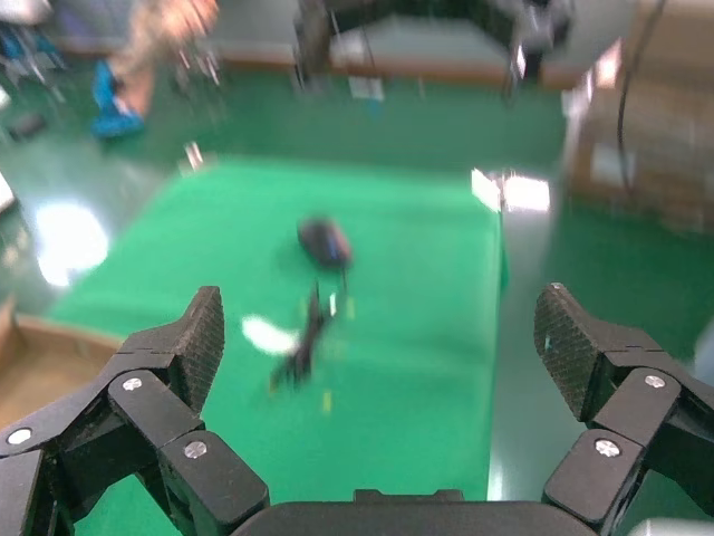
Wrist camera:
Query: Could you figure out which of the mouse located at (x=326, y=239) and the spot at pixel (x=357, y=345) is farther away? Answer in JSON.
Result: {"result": "mouse located at (x=326, y=239)"}
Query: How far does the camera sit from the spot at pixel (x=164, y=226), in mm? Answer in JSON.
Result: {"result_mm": 725}
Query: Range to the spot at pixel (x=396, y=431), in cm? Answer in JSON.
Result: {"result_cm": 49.4}
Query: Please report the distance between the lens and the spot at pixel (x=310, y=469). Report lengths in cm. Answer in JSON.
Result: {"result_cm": 46.8}
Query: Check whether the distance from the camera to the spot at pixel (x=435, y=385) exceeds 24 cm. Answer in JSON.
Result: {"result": true}
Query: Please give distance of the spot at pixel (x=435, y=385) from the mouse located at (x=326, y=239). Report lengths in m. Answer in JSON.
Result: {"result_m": 0.256}
